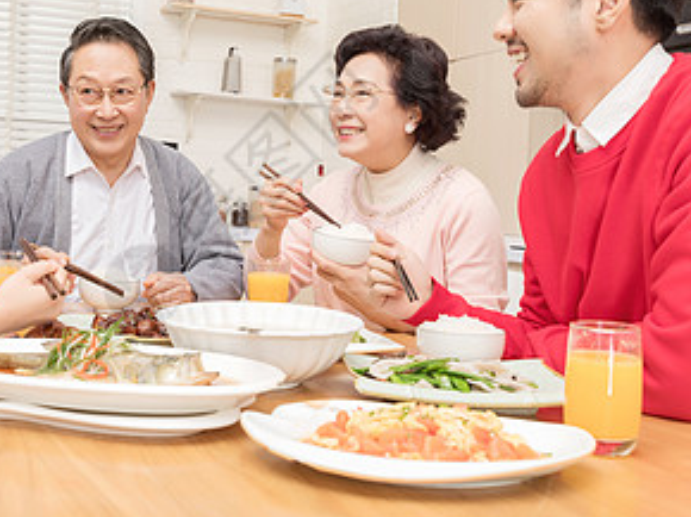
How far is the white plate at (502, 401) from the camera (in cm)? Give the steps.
Opposite edges: (353, 383), (564, 389)
True span ≈ 25.3 cm
Span in the image = √((564 - 353)² + (389 - 383)²) = 211 px
Focal length ≈ 920 px
Depth = focal length × true span / span in the image = 920 × 25.3 / 211 = 110.3 cm
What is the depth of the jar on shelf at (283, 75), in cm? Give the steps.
Opposite edges: (284, 56), (283, 99)
True span ≈ 24.1 cm
Span in the image = √((284 - 283)² + (99 - 56)²) = 43 px
Depth = focal length × true span / span in the image = 920 × 24.1 / 43 = 515.6 cm
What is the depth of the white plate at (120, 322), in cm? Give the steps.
Opposite edges: (58, 318), (165, 329)
True span ≈ 18.2 cm
Span in the image = √((165 - 58)² + (329 - 318)²) = 108 px
Depth = focal length × true span / span in the image = 920 × 18.2 / 108 = 155.0 cm
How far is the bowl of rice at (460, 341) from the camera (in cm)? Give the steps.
Opposite edges: (416, 336), (505, 339)
True span ≈ 12.2 cm
Span in the image = √((505 - 416)² + (339 - 336)²) = 89 px
Depth = focal length × true span / span in the image = 920 × 12.2 / 89 = 126.1 cm
